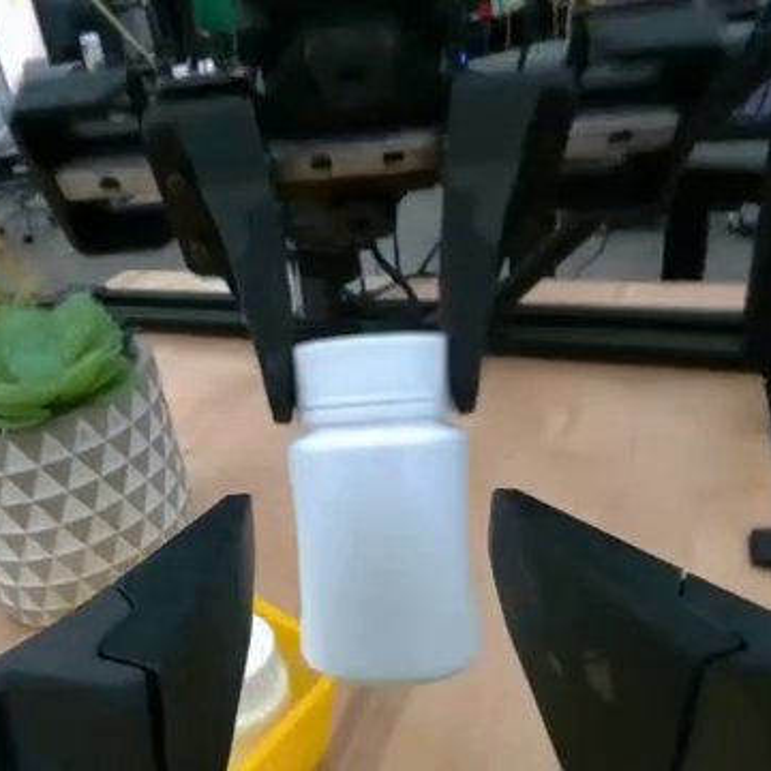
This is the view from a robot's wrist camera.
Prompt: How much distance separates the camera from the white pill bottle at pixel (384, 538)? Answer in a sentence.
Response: The range from the camera to the white pill bottle at pixel (384, 538) is 13.9 cm.

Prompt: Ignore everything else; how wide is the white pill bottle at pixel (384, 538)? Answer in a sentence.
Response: To fit around the white pill bottle at pixel (384, 538), the fingers should spread 3.6 cm.

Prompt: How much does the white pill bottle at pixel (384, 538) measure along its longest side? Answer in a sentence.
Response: The physical length of the white pill bottle at pixel (384, 538) comes to roughly 7.0 cm.

